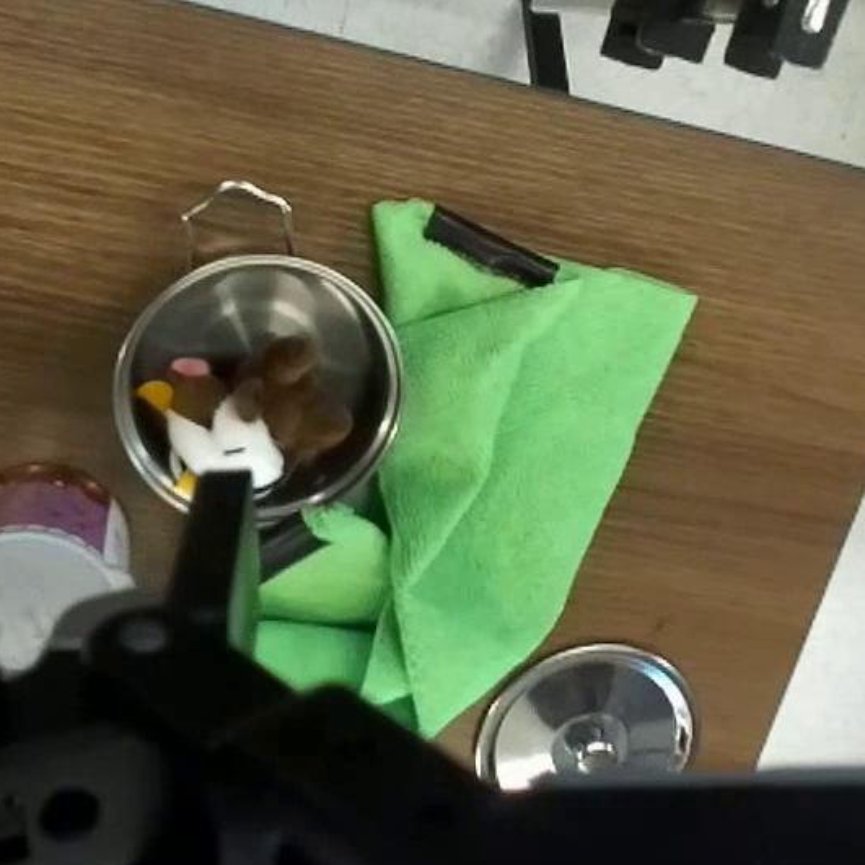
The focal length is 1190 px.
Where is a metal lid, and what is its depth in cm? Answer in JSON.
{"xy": [588, 717], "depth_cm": 50.0}
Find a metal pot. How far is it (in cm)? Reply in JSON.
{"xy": [241, 302], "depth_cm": 41.9}
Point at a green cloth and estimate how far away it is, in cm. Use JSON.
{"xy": [408, 616], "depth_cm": 46.5}
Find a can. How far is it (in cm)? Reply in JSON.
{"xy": [38, 551], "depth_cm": 39.8}
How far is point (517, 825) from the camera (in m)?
0.084
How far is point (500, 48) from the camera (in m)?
1.151
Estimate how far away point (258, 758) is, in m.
0.090
